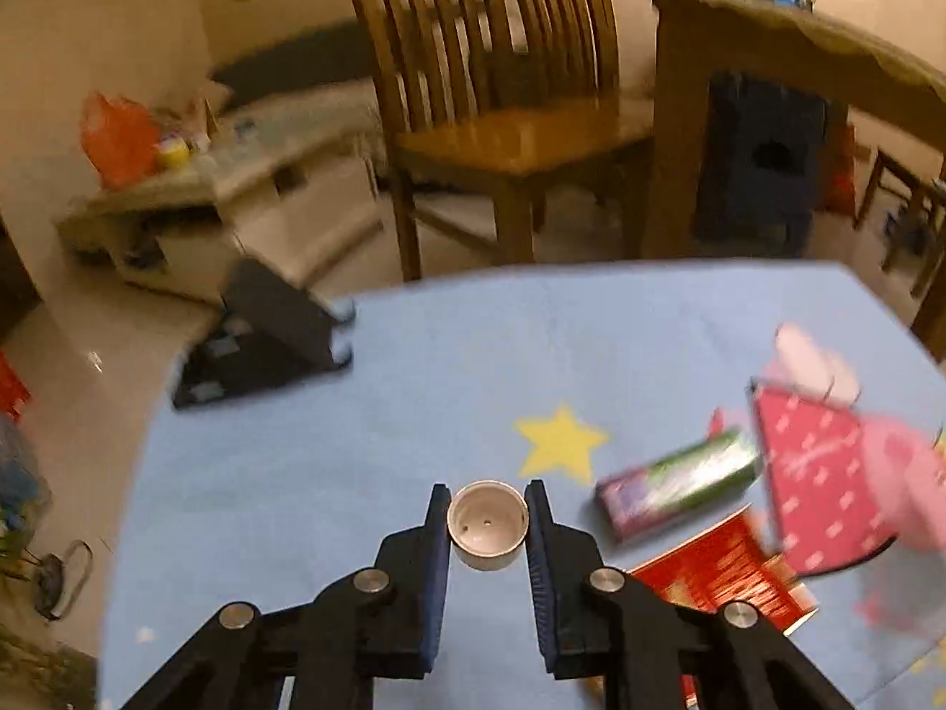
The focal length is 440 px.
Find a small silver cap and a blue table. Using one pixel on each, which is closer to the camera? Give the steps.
Small silver cap: pixel (488, 525), depth ≈ 11.2 cm
Blue table: pixel (338, 453), depth ≈ 23.5 cm
Comparison: 11.2 < 23.5
Closer: small silver cap
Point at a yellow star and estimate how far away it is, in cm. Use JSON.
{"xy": [560, 442], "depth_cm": 23.0}
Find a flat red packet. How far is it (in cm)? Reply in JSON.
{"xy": [728, 572], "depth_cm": 15.7}
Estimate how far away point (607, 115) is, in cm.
89.2
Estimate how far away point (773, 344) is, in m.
0.260
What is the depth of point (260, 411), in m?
0.261
